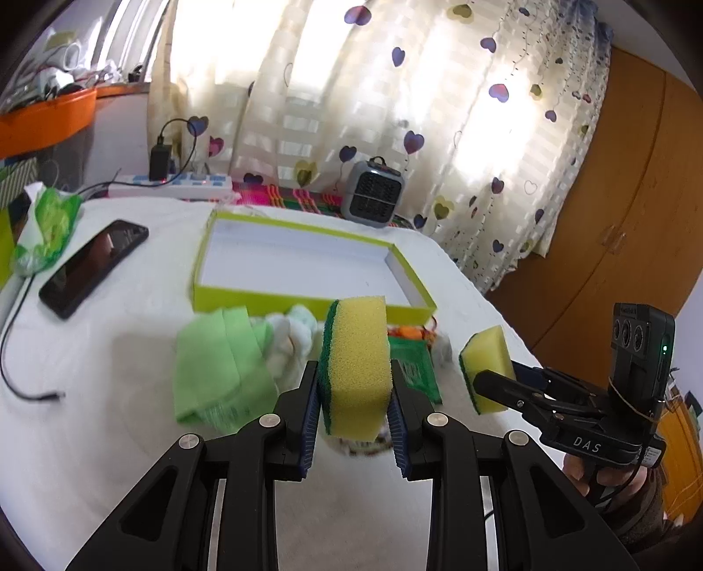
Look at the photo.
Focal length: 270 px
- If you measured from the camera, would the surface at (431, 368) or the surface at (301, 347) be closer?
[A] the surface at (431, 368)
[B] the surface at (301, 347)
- B
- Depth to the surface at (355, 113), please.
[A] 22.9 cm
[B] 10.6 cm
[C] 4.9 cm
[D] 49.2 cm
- D
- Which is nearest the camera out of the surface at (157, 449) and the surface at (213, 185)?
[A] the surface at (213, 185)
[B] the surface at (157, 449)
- B
